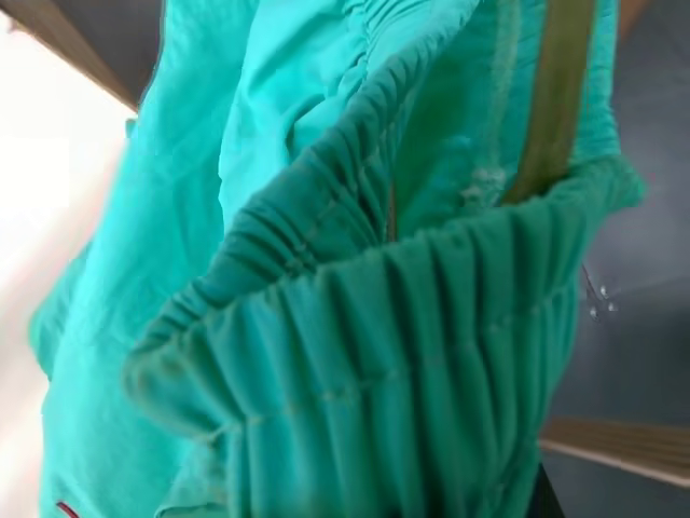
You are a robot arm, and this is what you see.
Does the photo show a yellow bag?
no
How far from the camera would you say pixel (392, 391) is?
0.068 m
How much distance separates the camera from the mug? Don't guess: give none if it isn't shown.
none
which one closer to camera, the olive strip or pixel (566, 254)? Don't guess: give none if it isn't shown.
pixel (566, 254)
